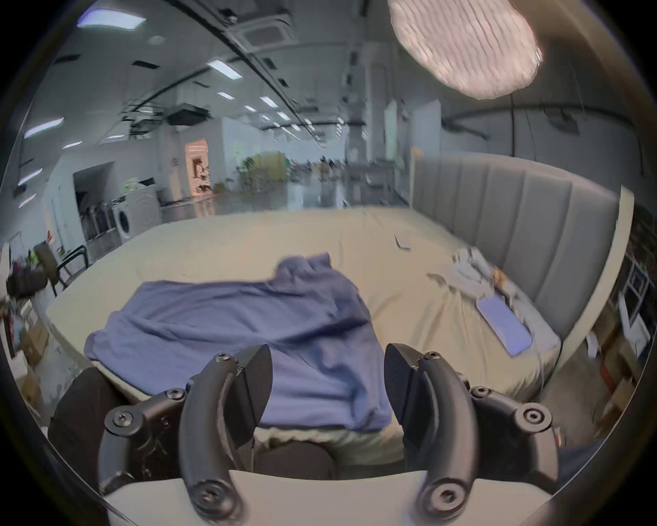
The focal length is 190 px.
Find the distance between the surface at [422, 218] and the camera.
0.936 meters.
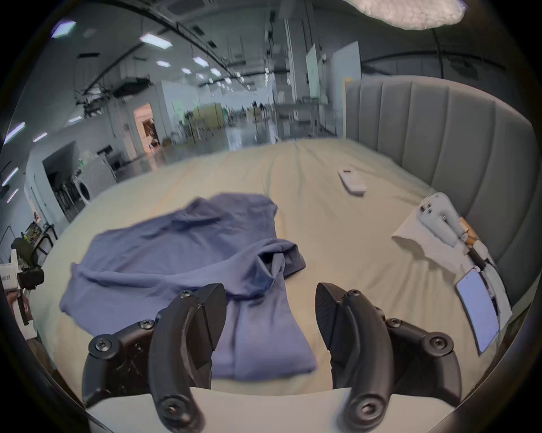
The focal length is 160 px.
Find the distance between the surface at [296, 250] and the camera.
0.226 meters.
